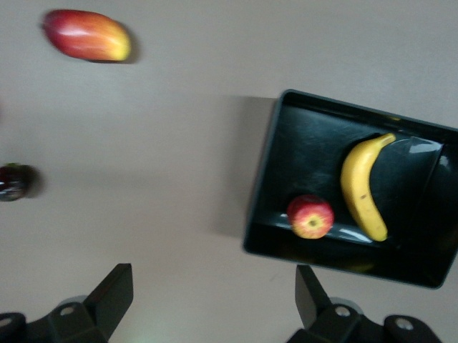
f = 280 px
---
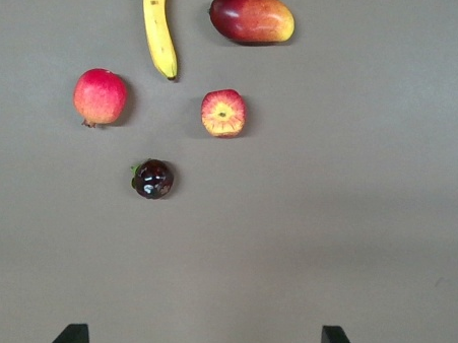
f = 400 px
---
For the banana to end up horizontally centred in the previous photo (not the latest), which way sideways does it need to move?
left
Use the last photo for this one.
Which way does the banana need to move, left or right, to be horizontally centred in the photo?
right
